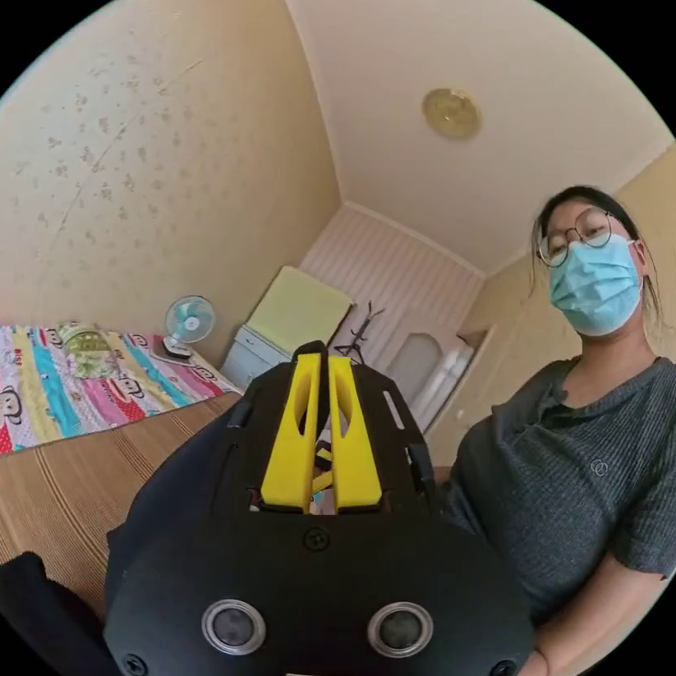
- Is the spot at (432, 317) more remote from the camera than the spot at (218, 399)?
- yes
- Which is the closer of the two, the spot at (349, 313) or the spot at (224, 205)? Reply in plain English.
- The spot at (224, 205) is closer.
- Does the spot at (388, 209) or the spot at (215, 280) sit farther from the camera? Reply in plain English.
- The spot at (388, 209).
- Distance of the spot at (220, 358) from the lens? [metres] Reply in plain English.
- 2.26 m.
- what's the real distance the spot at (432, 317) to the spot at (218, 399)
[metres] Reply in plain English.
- Estimated: 2.24 m.
